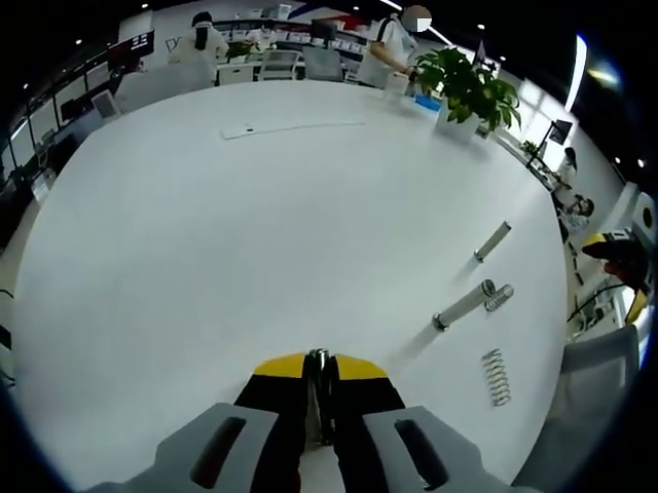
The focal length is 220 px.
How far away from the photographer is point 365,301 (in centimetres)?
15.3

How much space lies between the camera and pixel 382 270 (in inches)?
6.82

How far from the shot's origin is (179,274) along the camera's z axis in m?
0.138

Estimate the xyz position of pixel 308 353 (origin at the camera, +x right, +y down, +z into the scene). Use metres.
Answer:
(-0.009, 0.058, 0.120)

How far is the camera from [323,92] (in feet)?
1.917

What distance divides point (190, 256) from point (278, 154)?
17.8 centimetres

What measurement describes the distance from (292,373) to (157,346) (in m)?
0.098

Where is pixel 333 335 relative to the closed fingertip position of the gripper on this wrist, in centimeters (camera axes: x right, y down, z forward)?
(0.3, -0.7, 1.9)

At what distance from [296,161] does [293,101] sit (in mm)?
350

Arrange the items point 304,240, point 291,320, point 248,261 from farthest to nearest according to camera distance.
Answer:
point 304,240, point 248,261, point 291,320

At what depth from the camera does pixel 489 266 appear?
0.204 m

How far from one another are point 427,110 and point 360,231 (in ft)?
3.691

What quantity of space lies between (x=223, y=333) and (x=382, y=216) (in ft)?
0.591

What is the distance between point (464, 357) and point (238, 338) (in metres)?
0.170

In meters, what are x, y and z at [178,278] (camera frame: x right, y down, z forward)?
(-0.109, 0.017, 0.136)

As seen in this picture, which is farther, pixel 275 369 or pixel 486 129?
pixel 486 129

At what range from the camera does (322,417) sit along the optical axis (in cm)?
9.3

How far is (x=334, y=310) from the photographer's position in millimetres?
145

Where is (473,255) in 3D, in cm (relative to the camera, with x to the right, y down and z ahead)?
(17.3, -0.1, 20.9)

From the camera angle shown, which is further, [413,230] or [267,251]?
[413,230]

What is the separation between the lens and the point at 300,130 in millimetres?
321

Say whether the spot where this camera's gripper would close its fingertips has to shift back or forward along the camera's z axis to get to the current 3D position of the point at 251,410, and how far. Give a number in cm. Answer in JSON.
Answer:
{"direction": "back", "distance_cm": 5.7}

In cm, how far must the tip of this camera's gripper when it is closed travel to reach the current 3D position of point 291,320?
3.6

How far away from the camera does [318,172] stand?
0.245 meters

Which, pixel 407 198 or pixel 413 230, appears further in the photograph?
pixel 407 198

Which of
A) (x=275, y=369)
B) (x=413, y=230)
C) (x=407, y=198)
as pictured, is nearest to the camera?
(x=275, y=369)

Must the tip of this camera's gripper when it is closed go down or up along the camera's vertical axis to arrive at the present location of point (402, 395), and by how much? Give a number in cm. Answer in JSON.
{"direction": "down", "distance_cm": 3.3}
